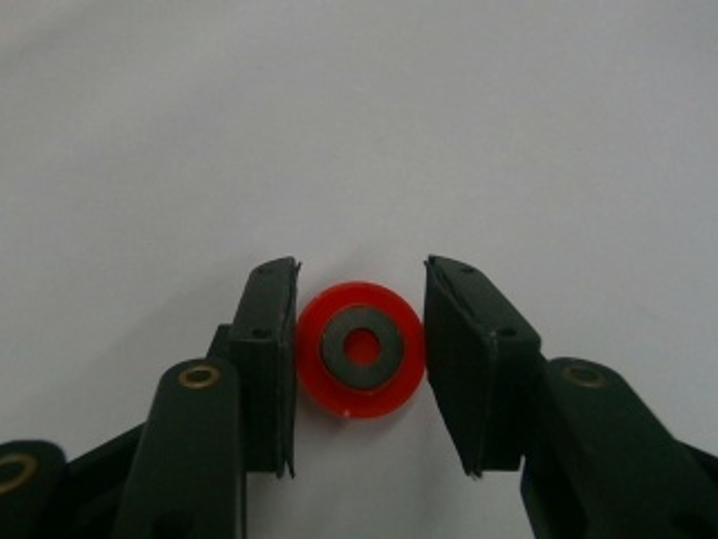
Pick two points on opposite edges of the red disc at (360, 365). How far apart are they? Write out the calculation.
Physical size ≈ 2.4 cm
Edges: (360, 284), (360, 416)
Apparent size = 416 - 284 = 132 px
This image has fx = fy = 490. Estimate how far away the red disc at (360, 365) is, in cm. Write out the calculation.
Distance from the camera = focal length * physical size / apparent size = 490 * 2.4 / 132 = 8.9 cm
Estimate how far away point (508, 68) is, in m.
0.164
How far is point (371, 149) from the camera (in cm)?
14.5
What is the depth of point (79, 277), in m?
0.120
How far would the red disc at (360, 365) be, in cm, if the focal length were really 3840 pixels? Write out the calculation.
Distance from the camera = focal length * physical size / apparent size = 3840 * 2.4 / 132 = 69.8 cm
